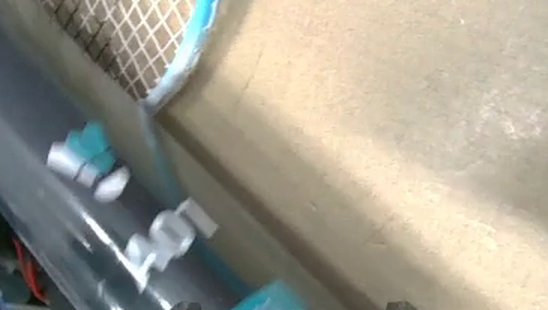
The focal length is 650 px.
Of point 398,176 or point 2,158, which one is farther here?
point 2,158

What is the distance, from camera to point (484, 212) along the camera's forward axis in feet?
0.593

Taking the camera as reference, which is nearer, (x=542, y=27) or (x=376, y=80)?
(x=542, y=27)

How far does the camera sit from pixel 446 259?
0.632 ft

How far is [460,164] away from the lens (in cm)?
18.3

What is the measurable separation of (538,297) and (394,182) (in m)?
0.054

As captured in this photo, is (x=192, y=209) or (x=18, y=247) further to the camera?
(x=18, y=247)

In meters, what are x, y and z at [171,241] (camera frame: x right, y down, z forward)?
(-0.031, 0.026, 0.196)

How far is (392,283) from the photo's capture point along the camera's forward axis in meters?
0.210

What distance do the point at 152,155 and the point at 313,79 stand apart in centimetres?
5.8

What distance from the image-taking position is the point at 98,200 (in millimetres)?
207

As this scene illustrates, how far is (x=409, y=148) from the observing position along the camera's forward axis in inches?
7.67

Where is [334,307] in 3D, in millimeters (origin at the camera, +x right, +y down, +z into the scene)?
(18, 46, 195)

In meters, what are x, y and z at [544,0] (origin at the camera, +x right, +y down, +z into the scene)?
(0.064, -0.036, 0.158)

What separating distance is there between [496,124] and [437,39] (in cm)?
2.8

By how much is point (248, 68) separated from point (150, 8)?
54mm

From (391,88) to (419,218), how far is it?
1.58 inches

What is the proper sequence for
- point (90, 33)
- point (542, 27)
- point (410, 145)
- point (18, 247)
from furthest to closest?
point (18, 247) > point (90, 33) > point (410, 145) > point (542, 27)

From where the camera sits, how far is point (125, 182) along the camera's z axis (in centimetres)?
20.8

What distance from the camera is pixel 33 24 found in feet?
0.818

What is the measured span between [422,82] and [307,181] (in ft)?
0.194

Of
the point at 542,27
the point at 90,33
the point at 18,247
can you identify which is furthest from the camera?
the point at 18,247

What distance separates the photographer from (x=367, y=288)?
21.8cm
